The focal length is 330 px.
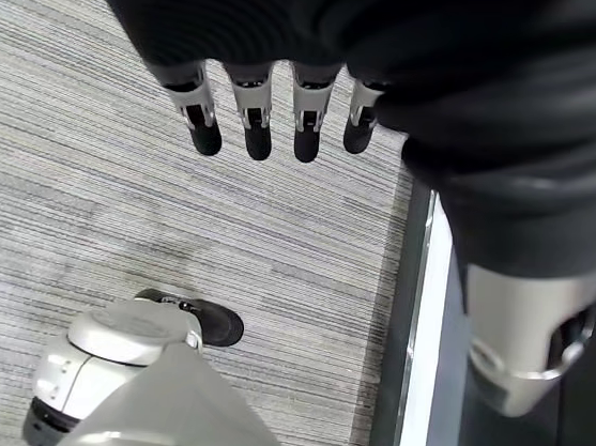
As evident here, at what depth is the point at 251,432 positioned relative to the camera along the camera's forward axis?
12.4 cm

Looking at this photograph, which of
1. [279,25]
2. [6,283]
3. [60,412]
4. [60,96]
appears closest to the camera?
[279,25]

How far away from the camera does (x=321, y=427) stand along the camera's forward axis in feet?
2.037

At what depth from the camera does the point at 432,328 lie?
0.554 meters

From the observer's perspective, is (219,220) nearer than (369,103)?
No

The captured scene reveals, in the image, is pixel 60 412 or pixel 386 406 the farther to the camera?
pixel 386 406

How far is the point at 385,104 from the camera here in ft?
0.272

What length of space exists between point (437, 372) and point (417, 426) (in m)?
0.087

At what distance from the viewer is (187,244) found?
61.3 cm

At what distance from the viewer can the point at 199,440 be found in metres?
0.105

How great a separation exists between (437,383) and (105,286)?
22.40 inches

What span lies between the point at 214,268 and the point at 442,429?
1.527 ft

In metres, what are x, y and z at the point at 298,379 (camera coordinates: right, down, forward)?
(0.001, 0.293, 0.624)

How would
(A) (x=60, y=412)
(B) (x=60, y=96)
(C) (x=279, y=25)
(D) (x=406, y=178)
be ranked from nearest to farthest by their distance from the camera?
(C) (x=279, y=25) < (A) (x=60, y=412) < (B) (x=60, y=96) < (D) (x=406, y=178)

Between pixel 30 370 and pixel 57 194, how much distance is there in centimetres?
27.6

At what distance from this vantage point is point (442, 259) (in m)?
0.585

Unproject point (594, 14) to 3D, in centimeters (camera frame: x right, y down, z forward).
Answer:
(4.0, -2.8, 4.5)

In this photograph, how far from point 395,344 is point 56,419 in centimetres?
52.8

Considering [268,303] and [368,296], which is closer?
[268,303]

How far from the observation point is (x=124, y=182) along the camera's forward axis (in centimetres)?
60.0

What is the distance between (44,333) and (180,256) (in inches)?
8.88

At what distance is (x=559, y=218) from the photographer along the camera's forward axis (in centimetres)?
6.8

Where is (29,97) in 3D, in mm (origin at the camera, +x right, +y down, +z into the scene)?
(-450, -210, 578)
